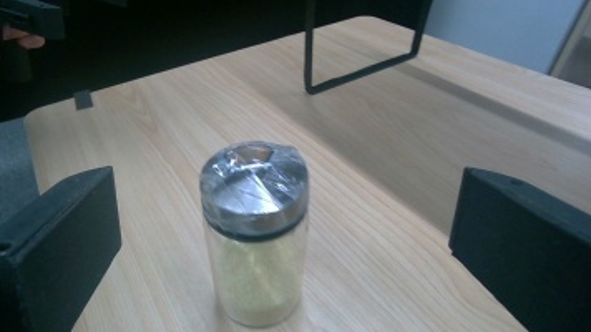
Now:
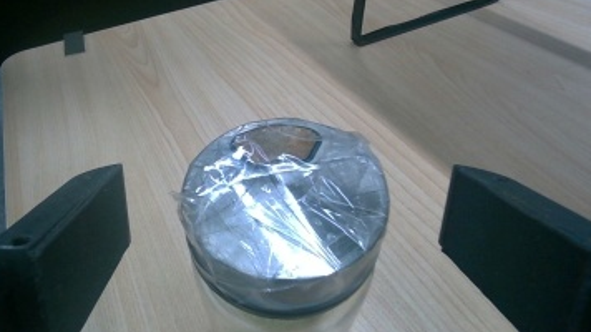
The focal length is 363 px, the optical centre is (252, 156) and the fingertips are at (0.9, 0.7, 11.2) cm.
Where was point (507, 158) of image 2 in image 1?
[416, 170]
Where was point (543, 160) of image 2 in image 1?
[443, 170]
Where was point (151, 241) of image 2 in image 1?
[163, 241]
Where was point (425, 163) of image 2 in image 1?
[360, 177]
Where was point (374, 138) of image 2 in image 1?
[323, 161]
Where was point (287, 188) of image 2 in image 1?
[255, 175]
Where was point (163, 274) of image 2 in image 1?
[174, 262]
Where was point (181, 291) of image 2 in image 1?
[189, 272]
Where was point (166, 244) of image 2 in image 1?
[175, 243]
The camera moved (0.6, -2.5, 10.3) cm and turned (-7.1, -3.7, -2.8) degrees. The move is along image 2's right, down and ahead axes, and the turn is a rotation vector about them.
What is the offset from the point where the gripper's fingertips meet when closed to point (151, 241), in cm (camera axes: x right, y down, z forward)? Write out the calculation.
Match in image 1: (163, 241)
Lens distortion: small
Corrected for the turn = (163, 241) rotated by (7.1, 3.7, 2.8) degrees = (186, 190)
Parallax in y = 190 - 241 = -51 px
Pixels from centre = 190 - 156 = 34 px
Depth = (focal length · move down - pixels from centre · move ahead) / parallax = (363 · (-2.5) - 34 · 10.3) / (-51) = (-907.5 - 350.2) / (-51) = -1257.7 / (-51) = 24.7 cm
Right of the camera = (x - centre x) · depth / focal length = (151 - 252) · 24.7 / 363 = -6.9 cm
Down from the camera = (y - centre y) · depth / focal length = (241 - 156) · 24.7 / 363 = 5.8 cm
From the fingertips = (right, down, depth) - fingertips = (-6.9, 5.8, 24.7) - (0.9, 0.7, 11.2) = (-7.8, 5.1, 13.5) cm
If I closed now, would that point be between the fingertips? no
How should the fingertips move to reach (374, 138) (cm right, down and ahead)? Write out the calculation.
Match in image 1: (323, 161)
Lens distortion: small
Corrected for the turn = (323, 161) rotated by (7.1, 3.7, 2.8) degrees = (349, 120)
Parallax in x = 349 - 374 = -25 px
Pixels from centre = 349 - 252 = 97 px
Depth = (focal length · move right - pixels from centre · move ahead) / parallax = (363 · 0.6 - 97 · 10.3) / (-25) = (217.8 - 999.1) / (-25) = -781.3 / (-25) = 31.3 cm
Right of the camera = (x - centre x) · depth / focal length = (374 - 252) · 31.3 / 363 = 10.5 cm
Down from the camera = (y - centre y) · depth / focal length = (138 - 156) · 31.3 / 363 = -1.6 cm
From the fingertips = (right, down, depth) - fingertips = (10.5, -1.6, 31.3) - (0.9, 0.7, 11.2) = (9.6, -2.3, 20.1) cm
If I closed now, would that point be between the fingertips? no
